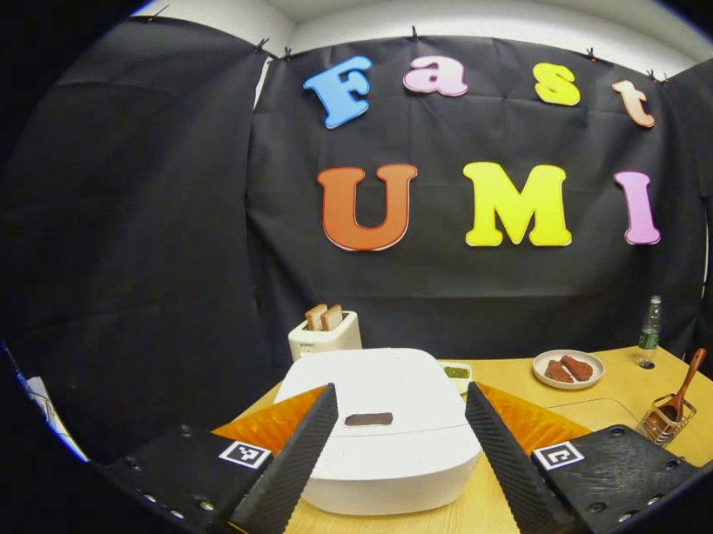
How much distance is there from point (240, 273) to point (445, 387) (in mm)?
771

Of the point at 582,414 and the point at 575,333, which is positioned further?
the point at 575,333

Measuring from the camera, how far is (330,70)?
2.637 feet

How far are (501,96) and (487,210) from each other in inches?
18.47

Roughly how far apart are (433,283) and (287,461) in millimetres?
738

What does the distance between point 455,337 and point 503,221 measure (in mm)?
415

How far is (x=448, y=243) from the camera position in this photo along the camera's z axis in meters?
0.75

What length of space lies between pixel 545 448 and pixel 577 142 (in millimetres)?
979

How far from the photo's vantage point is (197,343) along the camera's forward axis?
72.5 centimetres

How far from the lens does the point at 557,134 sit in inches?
23.89

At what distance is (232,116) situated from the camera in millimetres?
764

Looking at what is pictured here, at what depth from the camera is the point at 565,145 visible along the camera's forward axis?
608 millimetres

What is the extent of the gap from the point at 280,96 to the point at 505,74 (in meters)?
0.82

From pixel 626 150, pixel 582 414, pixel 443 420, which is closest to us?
pixel 443 420

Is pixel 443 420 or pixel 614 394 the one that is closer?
pixel 443 420

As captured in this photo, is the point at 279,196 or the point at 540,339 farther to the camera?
the point at 279,196

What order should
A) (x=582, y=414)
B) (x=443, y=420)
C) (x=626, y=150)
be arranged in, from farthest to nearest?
(x=626, y=150), (x=582, y=414), (x=443, y=420)

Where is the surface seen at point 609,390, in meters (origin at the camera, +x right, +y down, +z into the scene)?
(0.526, 0.315, 0.350)

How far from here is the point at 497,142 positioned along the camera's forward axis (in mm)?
683

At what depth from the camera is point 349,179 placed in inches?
32.49

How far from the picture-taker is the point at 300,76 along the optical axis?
83.6 centimetres

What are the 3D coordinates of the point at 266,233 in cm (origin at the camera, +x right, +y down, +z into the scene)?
(-30.0, -12.3, 88.2)

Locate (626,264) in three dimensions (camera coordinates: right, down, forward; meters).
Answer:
(0.843, -0.011, 0.569)
